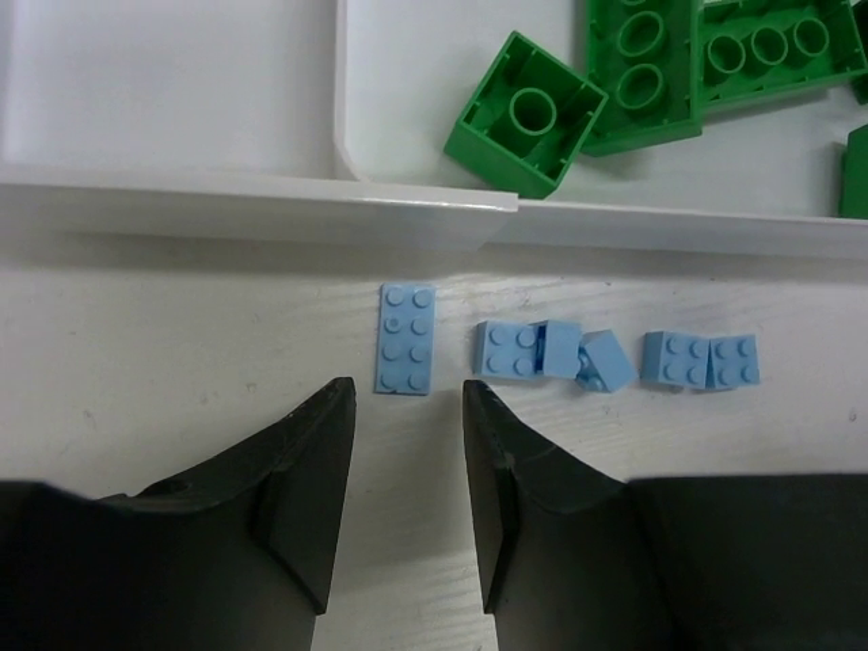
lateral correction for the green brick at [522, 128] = Right
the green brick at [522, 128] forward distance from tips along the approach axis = 4.7 cm
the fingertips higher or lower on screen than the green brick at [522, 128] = Lower
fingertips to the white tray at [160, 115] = 10.6 cm
